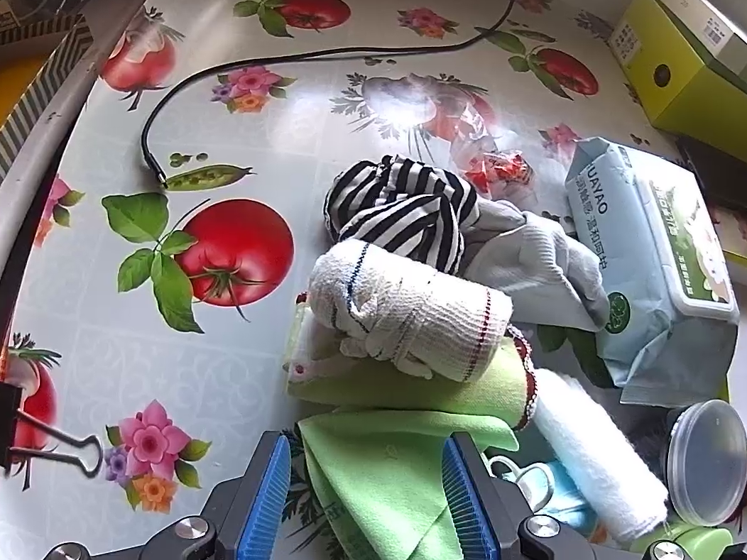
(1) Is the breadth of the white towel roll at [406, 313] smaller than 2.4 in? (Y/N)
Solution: Y
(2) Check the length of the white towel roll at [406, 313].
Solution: 3 in
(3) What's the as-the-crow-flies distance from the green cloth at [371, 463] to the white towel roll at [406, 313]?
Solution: 3 in
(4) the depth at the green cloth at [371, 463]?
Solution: 7 in
